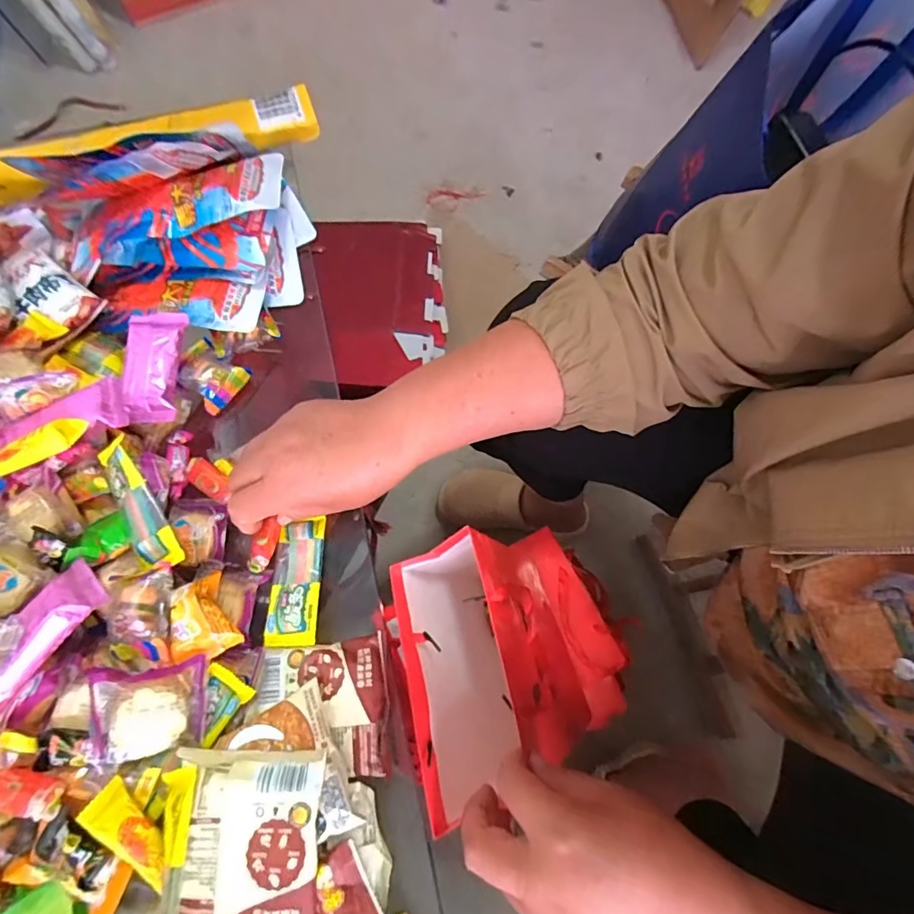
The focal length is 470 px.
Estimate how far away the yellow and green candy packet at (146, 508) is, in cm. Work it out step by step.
Endpoints: (111, 442), (174, 566)
True size ≈ 9.8 cm
Apparent size = √((174 − 111)² + (566 − 442)²) = 139 px
Distance from the camera = focal length × true size / apparent size = 470 × 9.8 / 139 = 33.1 cm
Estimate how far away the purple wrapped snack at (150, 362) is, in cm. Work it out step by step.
Endpoints: (159, 312), (145, 423)
True size ≈ 9.2 cm
Apparent size = √((159 − 145)² + (423 − 312)²) = 112 px
Distance from the camera = focal length × true size / apparent size = 470 × 9.2 / 112 = 38.6 cm
